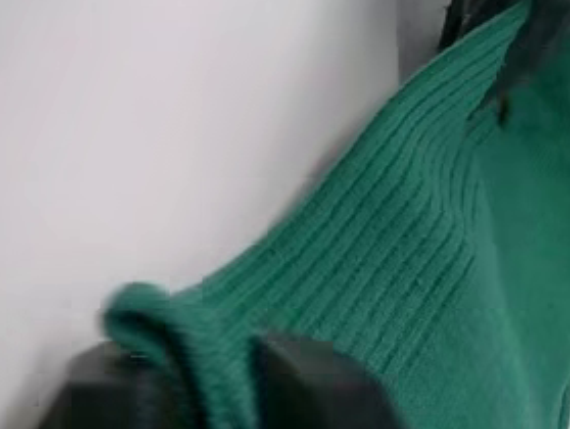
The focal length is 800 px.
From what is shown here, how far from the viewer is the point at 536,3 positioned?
0.18m

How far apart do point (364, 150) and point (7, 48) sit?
0.07 meters

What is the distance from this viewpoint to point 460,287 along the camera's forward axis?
0.490 ft

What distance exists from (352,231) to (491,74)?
2.27 inches

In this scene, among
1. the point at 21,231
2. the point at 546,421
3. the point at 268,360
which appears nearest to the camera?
the point at 268,360

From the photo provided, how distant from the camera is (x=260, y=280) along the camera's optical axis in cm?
12.6

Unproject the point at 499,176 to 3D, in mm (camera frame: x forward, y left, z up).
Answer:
(187, -46, 8)

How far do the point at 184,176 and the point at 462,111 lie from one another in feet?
0.23

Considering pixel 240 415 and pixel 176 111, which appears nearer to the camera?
pixel 240 415

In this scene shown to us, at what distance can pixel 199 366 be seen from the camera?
0.315 feet

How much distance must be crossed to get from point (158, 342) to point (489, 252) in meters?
0.09

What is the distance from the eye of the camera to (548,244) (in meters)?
0.19

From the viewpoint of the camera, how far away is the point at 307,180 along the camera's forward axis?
0.15 metres

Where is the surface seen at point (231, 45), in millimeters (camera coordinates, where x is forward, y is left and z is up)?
(161, 11, 33)

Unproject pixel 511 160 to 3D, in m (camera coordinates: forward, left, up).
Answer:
(0.192, -0.050, 0.012)

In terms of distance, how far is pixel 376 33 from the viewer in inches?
7.75

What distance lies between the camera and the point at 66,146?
0.13m

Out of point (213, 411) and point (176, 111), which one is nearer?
point (213, 411)

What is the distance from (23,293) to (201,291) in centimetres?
2.6

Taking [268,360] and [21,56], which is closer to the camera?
[268,360]

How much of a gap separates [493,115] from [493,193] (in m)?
0.02

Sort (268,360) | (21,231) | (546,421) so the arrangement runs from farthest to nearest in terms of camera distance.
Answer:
(546,421)
(21,231)
(268,360)

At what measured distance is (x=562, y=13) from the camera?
0.18 m
